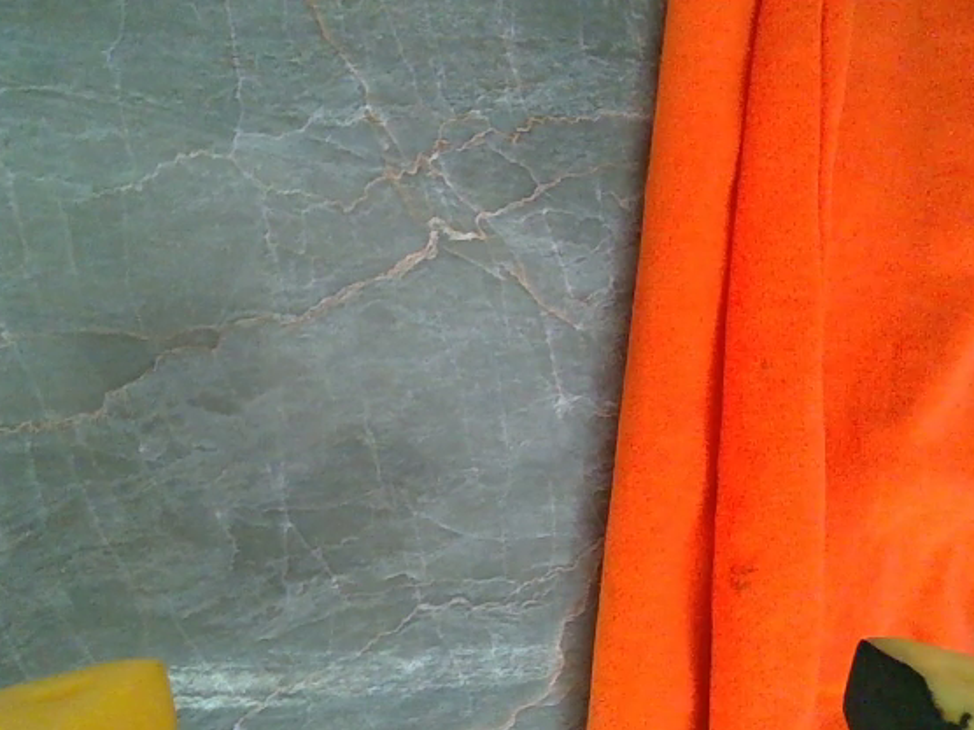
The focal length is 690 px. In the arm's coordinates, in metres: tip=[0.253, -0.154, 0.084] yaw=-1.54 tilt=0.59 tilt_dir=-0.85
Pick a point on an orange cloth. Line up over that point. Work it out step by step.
Orange cloth: pixel (818, 489)
Where the gripper would land: (364, 545)
Error right in the image ~ 0.114 m
Error up in the image ~ 0.006 m
Image right, in the arm's axes = (cos(yaw), sin(yaw)) = (cos(-1.54), sin(-1.54)) = (0.031, -1.000)
Image up, in the arm's axes = (-sin(yaw), cos(yaw)) = (1.000, 0.031)
Move = error right * image right + error up * image up = 0.114 * (0.031, -1.000) + 0.006 * (1.000, 0.031) = (0.010, -0.114) m
Goal = tip + move = (0.253, -0.154) + (0.010, -0.114) = (0.263, -0.268) m
Length of the move = sqrt(0.010**2 + (-0.114)**2) = 0.114 m
Lined up before moving (within 0.02 m)? 0.114 >= 0.02, so no
